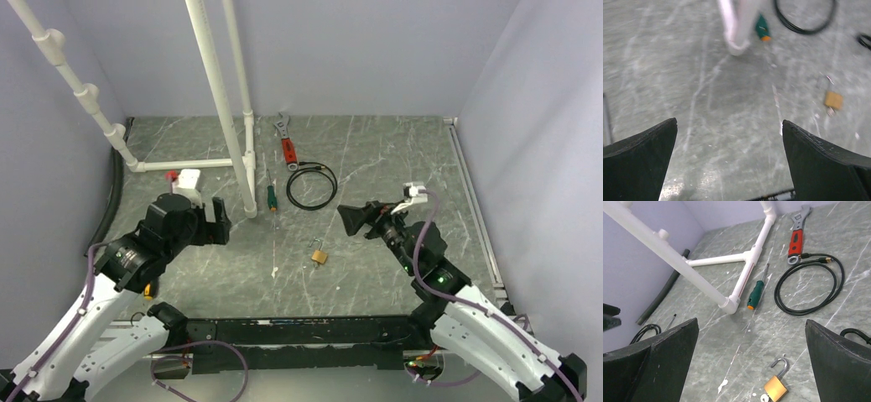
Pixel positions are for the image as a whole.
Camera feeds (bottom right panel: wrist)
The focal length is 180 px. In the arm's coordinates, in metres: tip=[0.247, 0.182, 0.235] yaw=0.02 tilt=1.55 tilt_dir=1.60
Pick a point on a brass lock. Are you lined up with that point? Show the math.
Brass lock: pixel (775, 388)
Spot straight below the gripper: (820, 385)
Error right in the picture ≈ -0.077 m
Error up in the picture ≈ 0.002 m
Picture right, in the arm's axes = (cos(yaw), sin(yaw)) = (cos(0.02), sin(0.02)) = (1.000, 0.020)
Picture up, in the arm's axes = (-sin(yaw), cos(yaw)) = (-0.020, 1.000)
Move = error right × picture right + error up × picture up = -0.077 × (1.000, 0.020) + 0.002 × (-0.020, 1.000) = (-0.077, 0.000) m
Goal = tip + move = (0.247, 0.182) + (-0.077, 0.000) = (0.170, 0.182) m
Length of the move = √((-0.077)² + 0.000²) = 0.077 m
Lined up (within 0.02 m)? 0.077 ≥ 0.02, so no
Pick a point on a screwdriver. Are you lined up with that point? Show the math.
Screwdriver: pixel (755, 294)
Spot straight below the gripper: (820, 385)
Error right in the picture ≈ -0.109 m
Error up in the picture ≈ 0.224 m
Picture right, in the arm's axes = (cos(yaw), sin(yaw)) = (cos(0.02), sin(0.02)) = (1.000, 0.020)
Picture up, in the arm's axes = (-sin(yaw), cos(yaw)) = (-0.020, 1.000)
Move = error right × picture right + error up × picture up = -0.109 × (1.000, 0.020) + 0.224 × (-0.020, 1.000) = (-0.113, 0.222) m
Goal = tip + move = (0.247, 0.182) + (-0.113, 0.222) = (0.134, 0.404) m
Length of the move = √((-0.113)² + 0.222²) = 0.249 m
Lined up (within 0.02 m)? 0.249 ≥ 0.02, so no
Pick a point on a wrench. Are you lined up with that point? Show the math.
Wrench: pixel (796, 241)
Spot straight below the gripper: (820, 385)
Error right in the picture ≈ 0.017 m, ignoring height (the point only appears left of the landing spot because of the viewpoint)
Error up in the picture ≈ 0.374 m
Picture right, in the arm's axes = (cos(yaw), sin(yaw)) = (cos(0.02), sin(0.02)) = (1.000, 0.020)
Picture up, in the arm's axes = (-sin(yaw), cos(yaw)) = (-0.020, 1.000)
Move = error right × picture right + error up × picture up = 0.017 × (1.000, 0.020) + 0.374 × (-0.020, 1.000) = (0.010, 0.374) m
Goal = tip + move = (0.247, 0.182) + (0.010, 0.374) = (0.257, 0.556) m
Length of the move = √(0.010² + 0.374²) = 0.374 m
Lined up (within 0.02 m)? 0.374 ≥ 0.02, so no
